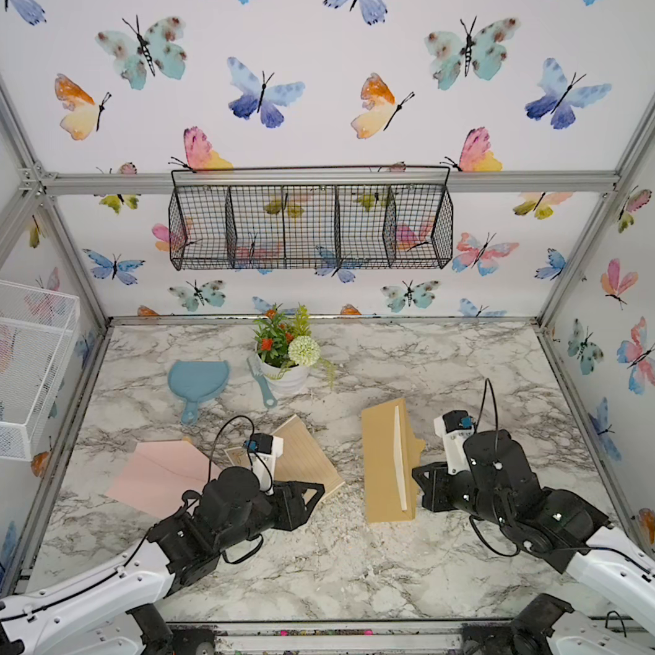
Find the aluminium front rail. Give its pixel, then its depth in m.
(409, 652), 0.766 m
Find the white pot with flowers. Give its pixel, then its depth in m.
(285, 349), 0.969 m
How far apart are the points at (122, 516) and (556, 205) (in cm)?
111.0
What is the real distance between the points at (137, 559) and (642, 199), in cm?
109.2
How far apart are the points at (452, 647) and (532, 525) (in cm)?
35.6
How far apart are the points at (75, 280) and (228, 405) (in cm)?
48.7
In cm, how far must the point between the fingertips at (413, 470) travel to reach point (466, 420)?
14.4
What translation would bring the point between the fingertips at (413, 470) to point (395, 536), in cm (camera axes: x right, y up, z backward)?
-1.2, -14.5, -9.7
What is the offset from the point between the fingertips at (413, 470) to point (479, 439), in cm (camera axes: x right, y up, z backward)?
4.4, 7.9, 17.2
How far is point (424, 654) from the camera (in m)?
0.764
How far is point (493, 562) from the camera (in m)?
0.852
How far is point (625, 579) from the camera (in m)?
0.481
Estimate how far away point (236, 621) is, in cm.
79.1
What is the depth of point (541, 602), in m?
0.683
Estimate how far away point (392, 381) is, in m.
1.112
